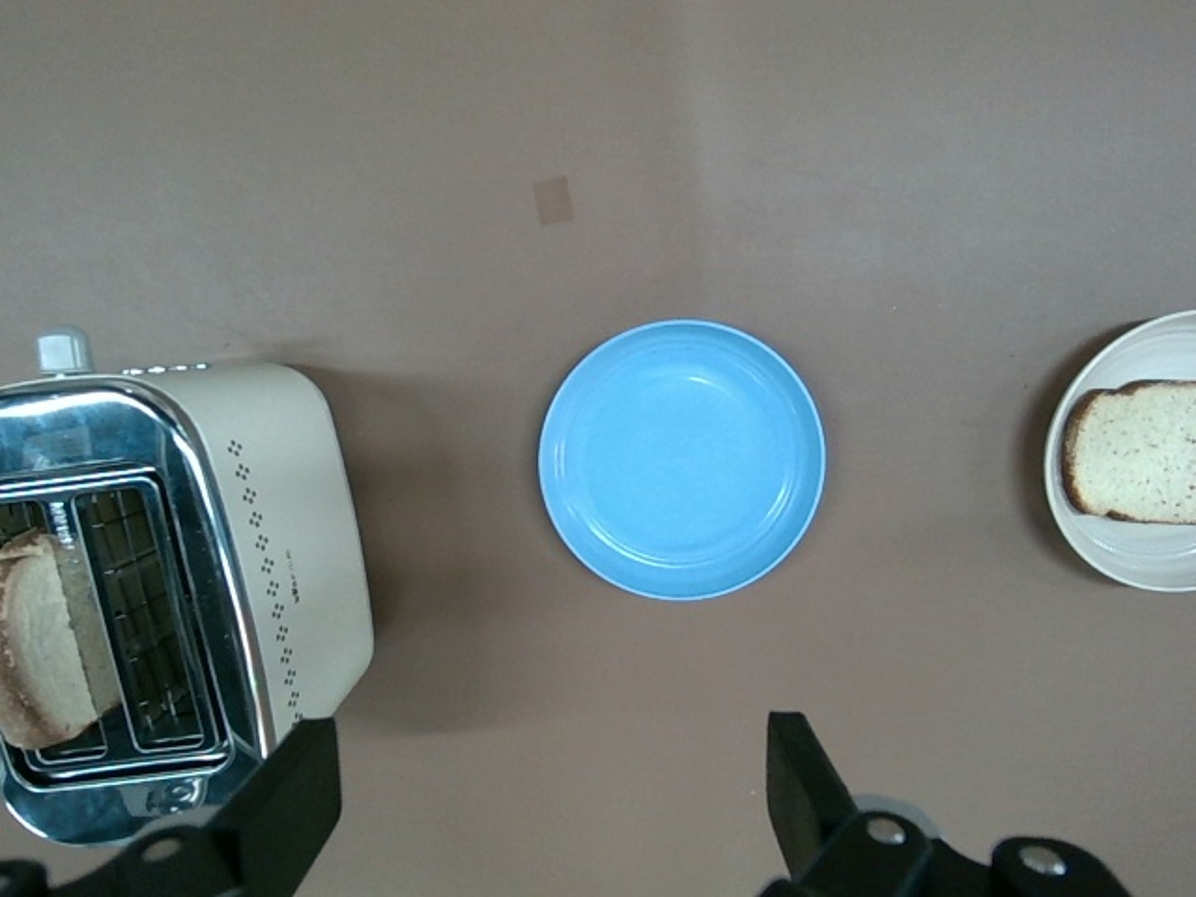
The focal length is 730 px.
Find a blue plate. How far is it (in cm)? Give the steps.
Location: (683, 447)
Opposite edges: (539, 459), (825, 459)
Apparent size = 825 - 539 = 286 px
Physical size ≈ 19.9 cm
Distance from the camera = focal length × physical size / apparent size = 730 × 19.9 / 286 = 50.8 cm
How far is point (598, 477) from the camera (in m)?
0.519
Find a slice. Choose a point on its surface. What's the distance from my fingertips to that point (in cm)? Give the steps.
Where the fingertips would meet: pixel (558, 730), depth ≈ 16.4 cm
Slice: pixel (1131, 434), depth ≈ 50.1 cm
Ahead = object depth - fingertip depth = 50.1 - 16.4 = 33.7 cm
Right of the fingertips ≈ 37.8 cm
Down from the fingertips ≈ -7.7 cm
Total distance = √(ahead² + right² + down²) = √(33.7² + 37.8² + (-7.7)²) = 51.2 cm
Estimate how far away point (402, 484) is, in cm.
53.4
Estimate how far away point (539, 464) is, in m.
0.504
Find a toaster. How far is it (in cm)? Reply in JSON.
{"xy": [189, 481], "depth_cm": 35.0}
